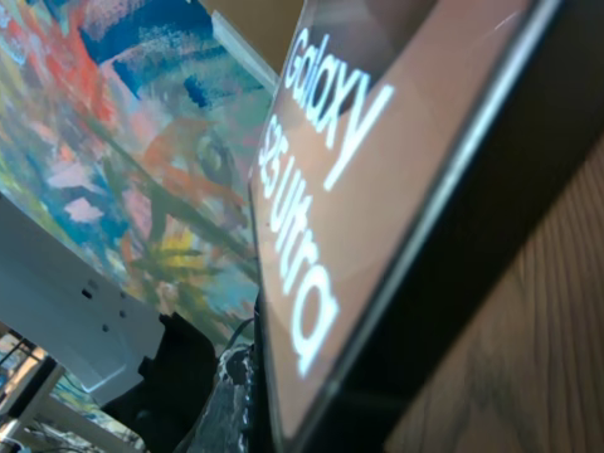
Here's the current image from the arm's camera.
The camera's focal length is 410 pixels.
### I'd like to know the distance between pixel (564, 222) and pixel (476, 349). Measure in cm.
The distance is about 12.5 centimetres.

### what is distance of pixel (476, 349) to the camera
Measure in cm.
I'd say 31.8 centimetres.

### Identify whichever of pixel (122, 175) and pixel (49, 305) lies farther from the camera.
Probably pixel (122, 175).

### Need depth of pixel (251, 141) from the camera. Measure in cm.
I'd say 85.8 centimetres.

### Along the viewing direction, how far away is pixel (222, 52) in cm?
Looks like 73.3 centimetres.

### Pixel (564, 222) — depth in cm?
The depth is 34.3 centimetres.

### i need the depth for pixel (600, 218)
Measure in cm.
32.4 centimetres from the camera.

